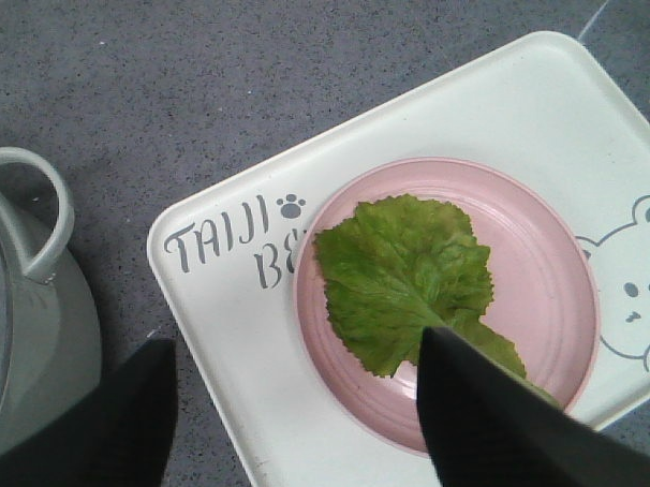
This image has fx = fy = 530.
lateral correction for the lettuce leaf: right
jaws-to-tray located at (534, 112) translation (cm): right by 19.2, up by 0.8 and forward by 31.8
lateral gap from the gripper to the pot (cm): left by 12.3
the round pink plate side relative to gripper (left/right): right
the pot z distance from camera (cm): 25.1
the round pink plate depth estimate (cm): 37.1
